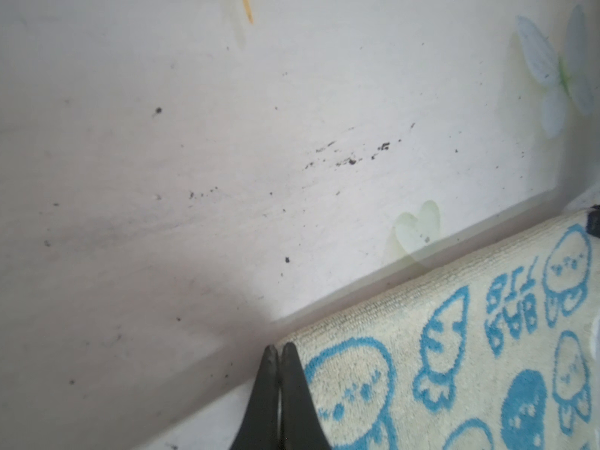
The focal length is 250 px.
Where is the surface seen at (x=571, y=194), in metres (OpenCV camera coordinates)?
(0.210, -0.023, 0.214)

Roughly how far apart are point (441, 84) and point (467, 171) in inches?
1.94

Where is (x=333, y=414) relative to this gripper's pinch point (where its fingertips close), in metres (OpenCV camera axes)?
(0.022, 0.025, 0.013)

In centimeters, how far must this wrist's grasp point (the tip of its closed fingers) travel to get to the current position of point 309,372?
1.5

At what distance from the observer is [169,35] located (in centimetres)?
8.1

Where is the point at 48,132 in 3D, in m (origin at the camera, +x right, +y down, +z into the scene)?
(-0.073, -0.025, 0.067)

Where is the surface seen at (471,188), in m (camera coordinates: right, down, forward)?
(0.100, -0.020, 0.157)

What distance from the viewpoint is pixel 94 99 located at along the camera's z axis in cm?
7.2

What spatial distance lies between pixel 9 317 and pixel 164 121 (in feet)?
0.23

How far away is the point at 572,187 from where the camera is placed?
214 mm

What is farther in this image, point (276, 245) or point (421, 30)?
point (421, 30)

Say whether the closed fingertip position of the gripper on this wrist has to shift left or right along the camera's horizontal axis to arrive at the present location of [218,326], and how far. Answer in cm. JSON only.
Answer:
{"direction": "left", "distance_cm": 2.2}

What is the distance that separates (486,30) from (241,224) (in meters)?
0.19

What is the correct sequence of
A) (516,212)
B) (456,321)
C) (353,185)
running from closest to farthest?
(353,185)
(456,321)
(516,212)

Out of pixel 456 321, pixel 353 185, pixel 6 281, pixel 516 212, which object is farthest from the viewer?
pixel 516 212

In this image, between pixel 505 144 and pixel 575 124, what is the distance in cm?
9.9

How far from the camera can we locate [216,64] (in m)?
0.09

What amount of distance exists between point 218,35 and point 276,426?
0.12m

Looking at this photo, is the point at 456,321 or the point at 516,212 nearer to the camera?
the point at 456,321

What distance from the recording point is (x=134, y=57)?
0.250 feet

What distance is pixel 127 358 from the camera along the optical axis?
79 millimetres

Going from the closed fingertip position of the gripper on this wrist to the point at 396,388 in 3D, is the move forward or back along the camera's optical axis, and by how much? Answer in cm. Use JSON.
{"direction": "forward", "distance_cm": 2.8}

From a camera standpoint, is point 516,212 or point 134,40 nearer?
point 134,40

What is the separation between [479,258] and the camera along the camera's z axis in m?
0.15

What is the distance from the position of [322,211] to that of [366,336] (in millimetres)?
54

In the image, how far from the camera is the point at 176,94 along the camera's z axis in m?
0.08

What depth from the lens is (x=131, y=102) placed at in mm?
76
